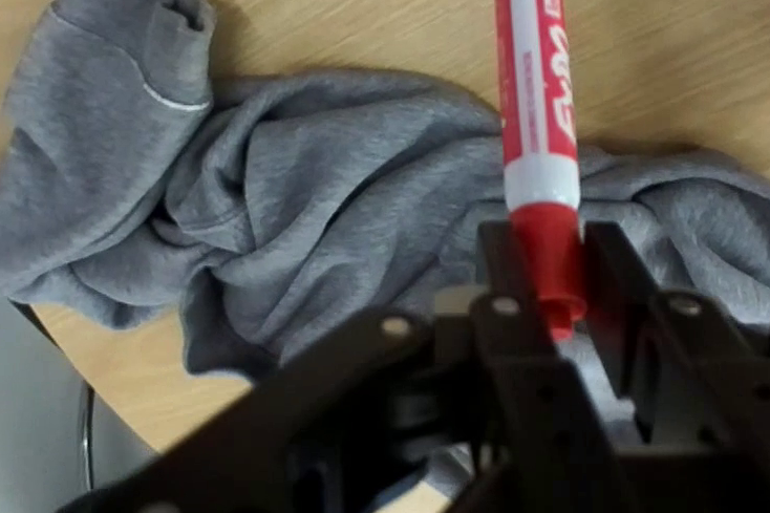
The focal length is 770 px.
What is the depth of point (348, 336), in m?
0.12
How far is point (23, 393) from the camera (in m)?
1.40
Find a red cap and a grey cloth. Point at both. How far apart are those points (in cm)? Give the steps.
Red cap: pixel (543, 219), depth ≈ 16.8 cm
Grey cloth: pixel (273, 200), depth ≈ 36.7 cm
Gap in the image plane ≈ 9.4 cm
Depth gap = 36.7 - 16.8 = 19.9 cm
Total distance = √(gap in the image plane² + depth gap²) = √(9.4² + 19.9²) = 22.0 cm
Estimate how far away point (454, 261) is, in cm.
37.2
